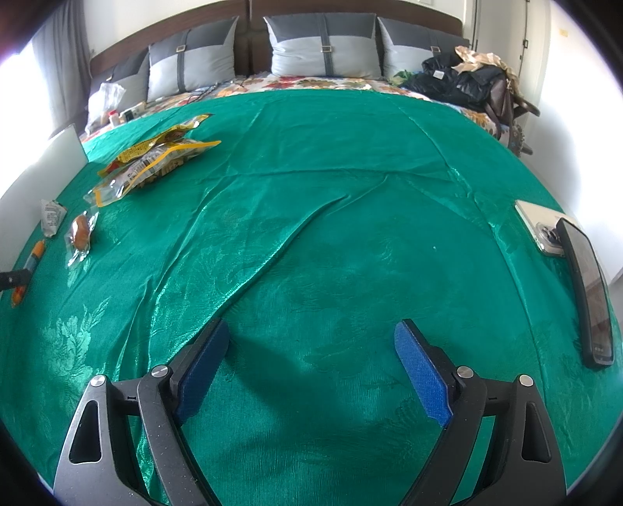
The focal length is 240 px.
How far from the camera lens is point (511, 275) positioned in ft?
0.442

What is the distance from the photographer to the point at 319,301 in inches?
5.11

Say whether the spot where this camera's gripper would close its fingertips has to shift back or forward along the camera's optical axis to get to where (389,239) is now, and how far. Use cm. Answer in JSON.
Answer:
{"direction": "forward", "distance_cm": 2.7}

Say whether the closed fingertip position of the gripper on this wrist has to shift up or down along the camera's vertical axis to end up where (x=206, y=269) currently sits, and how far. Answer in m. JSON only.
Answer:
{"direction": "up", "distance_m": 0.030}

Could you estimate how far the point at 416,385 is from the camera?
81 millimetres

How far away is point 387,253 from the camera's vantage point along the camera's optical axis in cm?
14.9

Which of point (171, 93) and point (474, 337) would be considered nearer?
point (474, 337)

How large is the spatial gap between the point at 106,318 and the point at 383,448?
183mm

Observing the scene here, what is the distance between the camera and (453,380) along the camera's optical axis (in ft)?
0.208

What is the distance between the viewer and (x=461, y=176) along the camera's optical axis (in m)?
0.214

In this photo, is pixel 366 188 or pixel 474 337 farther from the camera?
pixel 366 188

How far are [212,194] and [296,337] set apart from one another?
14.5 centimetres

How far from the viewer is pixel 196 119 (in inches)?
9.83

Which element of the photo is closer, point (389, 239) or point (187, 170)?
point (389, 239)

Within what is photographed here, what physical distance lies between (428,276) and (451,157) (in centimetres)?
19.7

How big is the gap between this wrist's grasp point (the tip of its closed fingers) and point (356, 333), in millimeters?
26

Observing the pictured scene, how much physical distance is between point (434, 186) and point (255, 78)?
1.193 metres

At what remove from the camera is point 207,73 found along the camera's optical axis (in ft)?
2.890

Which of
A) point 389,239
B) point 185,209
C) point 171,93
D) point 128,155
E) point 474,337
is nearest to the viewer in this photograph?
point 474,337

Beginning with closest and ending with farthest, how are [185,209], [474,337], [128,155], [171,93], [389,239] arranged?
[474,337] → [389,239] → [185,209] → [128,155] → [171,93]

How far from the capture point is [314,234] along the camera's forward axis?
160mm

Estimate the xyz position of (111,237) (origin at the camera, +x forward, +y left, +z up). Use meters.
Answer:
(0.167, 0.182, 0.020)

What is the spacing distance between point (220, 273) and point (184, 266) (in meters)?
0.029

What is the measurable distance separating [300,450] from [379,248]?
12.6 cm

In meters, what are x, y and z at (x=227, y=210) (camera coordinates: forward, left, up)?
(0.178, 0.063, 0.037)

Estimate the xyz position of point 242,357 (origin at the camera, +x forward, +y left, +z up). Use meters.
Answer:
(0.110, 0.033, -0.049)

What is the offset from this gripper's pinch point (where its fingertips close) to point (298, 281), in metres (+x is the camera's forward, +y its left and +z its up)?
(0.008, 0.007, 0.023)
